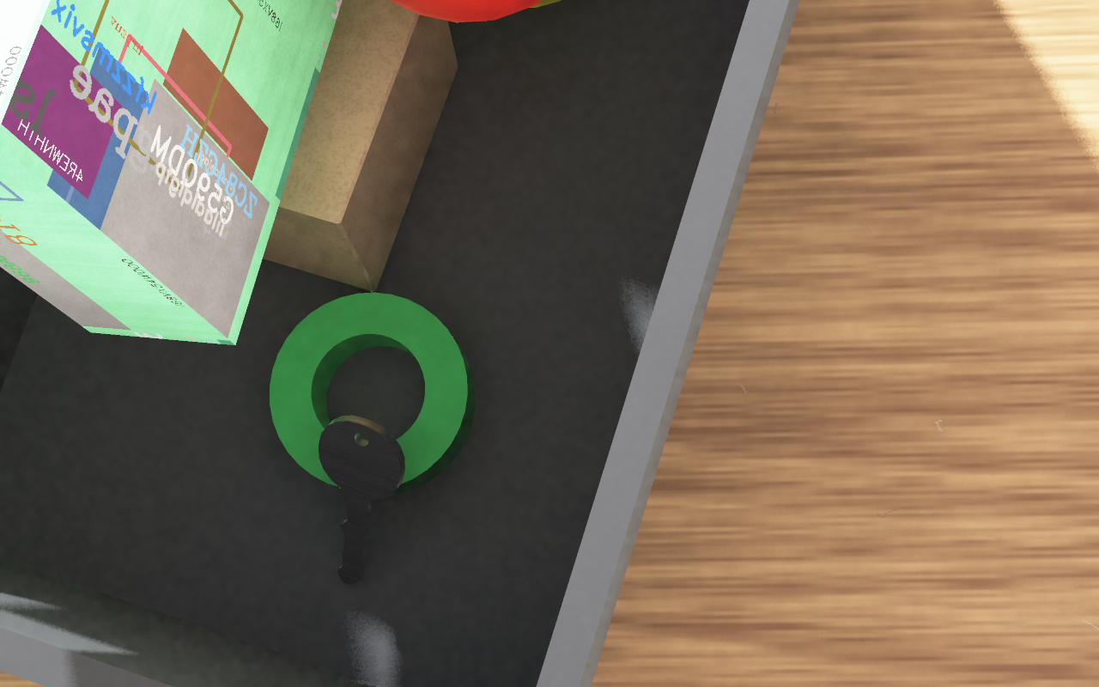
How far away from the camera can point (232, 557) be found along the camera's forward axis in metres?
0.41

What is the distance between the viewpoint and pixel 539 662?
39.6 cm

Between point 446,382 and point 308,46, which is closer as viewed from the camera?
point 308,46

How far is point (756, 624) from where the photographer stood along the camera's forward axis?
0.40 metres

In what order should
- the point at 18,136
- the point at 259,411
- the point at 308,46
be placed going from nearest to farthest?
1. the point at 18,136
2. the point at 308,46
3. the point at 259,411

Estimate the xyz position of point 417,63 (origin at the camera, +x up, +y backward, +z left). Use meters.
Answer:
(0.075, -0.383, 0.036)

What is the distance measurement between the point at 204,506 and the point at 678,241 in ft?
0.60

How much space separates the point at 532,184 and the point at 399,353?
0.06 m

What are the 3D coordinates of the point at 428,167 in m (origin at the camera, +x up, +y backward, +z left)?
(0.052, -0.424, 0.036)

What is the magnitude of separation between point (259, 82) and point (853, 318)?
7.34 inches

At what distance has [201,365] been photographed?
41.8 cm

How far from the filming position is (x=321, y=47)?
0.34 metres

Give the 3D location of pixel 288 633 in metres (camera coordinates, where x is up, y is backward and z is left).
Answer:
(-0.082, -0.402, 0.074)

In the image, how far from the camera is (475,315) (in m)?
0.41

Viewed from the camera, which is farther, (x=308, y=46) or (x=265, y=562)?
(x=265, y=562)

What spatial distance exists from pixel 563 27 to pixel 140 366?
0.16 meters

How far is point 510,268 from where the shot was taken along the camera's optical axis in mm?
417

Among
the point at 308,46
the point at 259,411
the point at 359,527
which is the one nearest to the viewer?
the point at 308,46

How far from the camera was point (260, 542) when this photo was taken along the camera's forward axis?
1.336 ft

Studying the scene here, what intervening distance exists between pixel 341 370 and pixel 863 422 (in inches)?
5.96

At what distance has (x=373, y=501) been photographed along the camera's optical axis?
407mm

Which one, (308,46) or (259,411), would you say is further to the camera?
(259,411)

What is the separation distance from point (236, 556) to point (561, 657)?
156 mm
